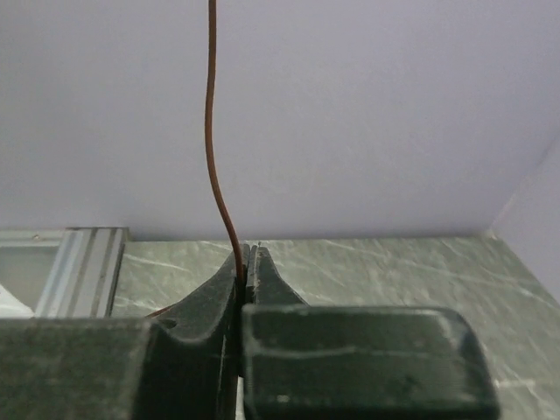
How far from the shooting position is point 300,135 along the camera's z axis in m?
0.57

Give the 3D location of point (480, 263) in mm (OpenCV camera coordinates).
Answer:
(358, 96, 688)

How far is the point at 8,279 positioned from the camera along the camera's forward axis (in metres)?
0.52

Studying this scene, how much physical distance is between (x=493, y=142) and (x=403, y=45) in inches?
9.99

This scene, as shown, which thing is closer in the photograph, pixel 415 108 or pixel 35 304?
pixel 35 304

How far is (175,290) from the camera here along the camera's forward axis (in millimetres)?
547

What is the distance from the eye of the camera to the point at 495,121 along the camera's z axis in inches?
24.19

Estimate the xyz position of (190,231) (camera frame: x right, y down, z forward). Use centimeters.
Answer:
(-15.4, 3.7, 64.5)

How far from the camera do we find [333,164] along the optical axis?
611mm

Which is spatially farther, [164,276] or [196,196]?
[196,196]

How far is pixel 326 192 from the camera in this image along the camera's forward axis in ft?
2.12

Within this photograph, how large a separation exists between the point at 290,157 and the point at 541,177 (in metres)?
0.46

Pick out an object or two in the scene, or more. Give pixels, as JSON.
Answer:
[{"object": "thin brown cable", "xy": [207, 105]}]

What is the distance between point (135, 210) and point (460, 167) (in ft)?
1.82

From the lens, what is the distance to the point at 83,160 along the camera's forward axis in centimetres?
53.5

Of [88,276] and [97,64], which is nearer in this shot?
[97,64]

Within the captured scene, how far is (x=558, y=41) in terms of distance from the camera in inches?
21.50

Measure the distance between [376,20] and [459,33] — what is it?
0.12 m
